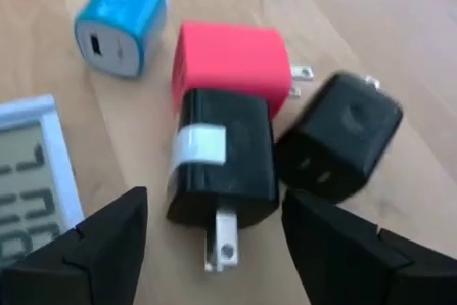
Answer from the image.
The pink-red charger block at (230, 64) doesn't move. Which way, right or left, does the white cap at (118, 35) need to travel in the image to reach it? Right
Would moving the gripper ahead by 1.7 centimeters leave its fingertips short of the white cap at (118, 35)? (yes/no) Yes
